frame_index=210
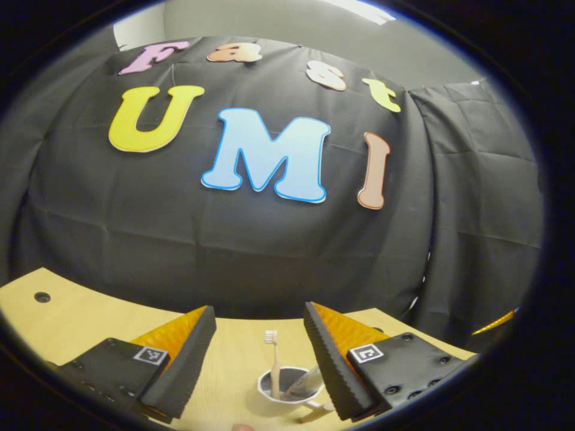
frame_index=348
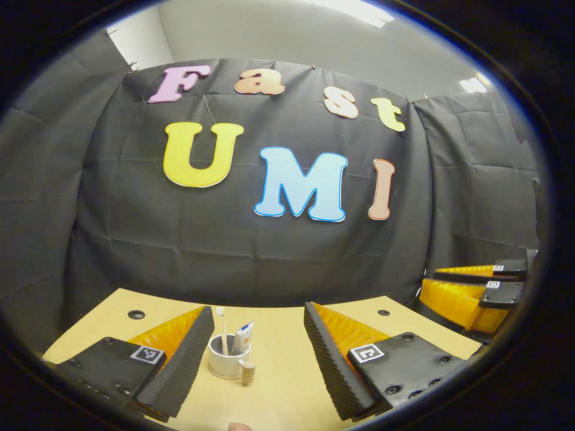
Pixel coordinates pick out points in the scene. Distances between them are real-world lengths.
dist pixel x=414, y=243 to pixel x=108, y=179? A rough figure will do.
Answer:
about 177 centimetres
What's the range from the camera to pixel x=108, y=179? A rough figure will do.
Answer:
about 60 centimetres
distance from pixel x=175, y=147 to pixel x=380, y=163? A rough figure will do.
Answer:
about 103 centimetres
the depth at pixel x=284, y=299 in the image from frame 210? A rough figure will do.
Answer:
about 64 centimetres
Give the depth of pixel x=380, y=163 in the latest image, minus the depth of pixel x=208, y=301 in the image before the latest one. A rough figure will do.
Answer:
39 centimetres
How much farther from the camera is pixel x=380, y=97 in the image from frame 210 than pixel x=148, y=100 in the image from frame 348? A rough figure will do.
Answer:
16 centimetres
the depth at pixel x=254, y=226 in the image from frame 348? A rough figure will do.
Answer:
about 82 centimetres
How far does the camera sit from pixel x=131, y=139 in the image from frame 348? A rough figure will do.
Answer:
about 63 centimetres
